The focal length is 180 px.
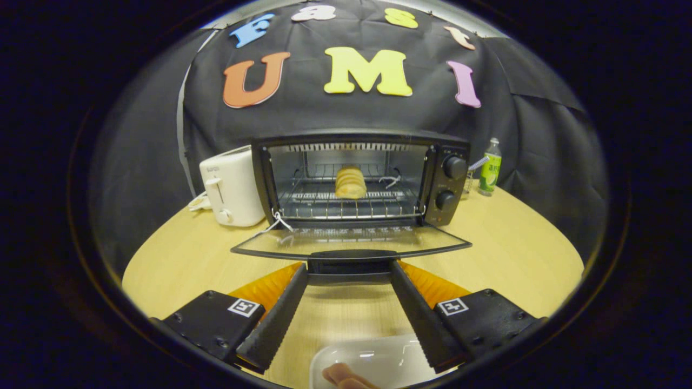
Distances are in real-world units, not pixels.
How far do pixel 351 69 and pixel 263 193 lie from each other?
2.155 ft

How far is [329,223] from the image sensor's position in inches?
10.76

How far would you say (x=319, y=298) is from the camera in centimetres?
18.2

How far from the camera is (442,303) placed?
67 mm

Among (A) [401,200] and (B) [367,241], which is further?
(A) [401,200]

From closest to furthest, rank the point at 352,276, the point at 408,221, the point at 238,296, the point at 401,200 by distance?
the point at 238,296, the point at 352,276, the point at 408,221, the point at 401,200

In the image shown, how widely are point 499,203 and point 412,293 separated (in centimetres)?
51.5

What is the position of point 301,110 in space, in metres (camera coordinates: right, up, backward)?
(-0.180, 0.386, -0.557)

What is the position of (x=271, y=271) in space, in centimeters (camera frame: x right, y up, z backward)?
(-11.2, -11.5, -21.8)

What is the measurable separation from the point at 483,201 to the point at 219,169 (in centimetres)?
64.0

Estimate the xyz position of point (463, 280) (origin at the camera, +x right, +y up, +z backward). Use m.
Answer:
(0.159, -0.127, -0.188)

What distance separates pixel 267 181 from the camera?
23.9 cm

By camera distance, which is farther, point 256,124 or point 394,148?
point 256,124

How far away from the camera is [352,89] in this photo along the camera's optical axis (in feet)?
1.77

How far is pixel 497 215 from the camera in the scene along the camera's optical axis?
0.34 metres

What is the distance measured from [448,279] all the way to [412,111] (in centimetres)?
65.2

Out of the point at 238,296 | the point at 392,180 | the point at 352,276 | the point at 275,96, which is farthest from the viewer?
the point at 275,96

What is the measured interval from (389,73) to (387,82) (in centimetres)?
6.2

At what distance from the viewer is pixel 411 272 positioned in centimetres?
12.0

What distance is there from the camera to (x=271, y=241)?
27.1cm

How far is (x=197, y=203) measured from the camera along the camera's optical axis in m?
0.39

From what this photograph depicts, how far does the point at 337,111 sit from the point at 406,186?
1.477 feet

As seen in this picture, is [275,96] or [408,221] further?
[275,96]
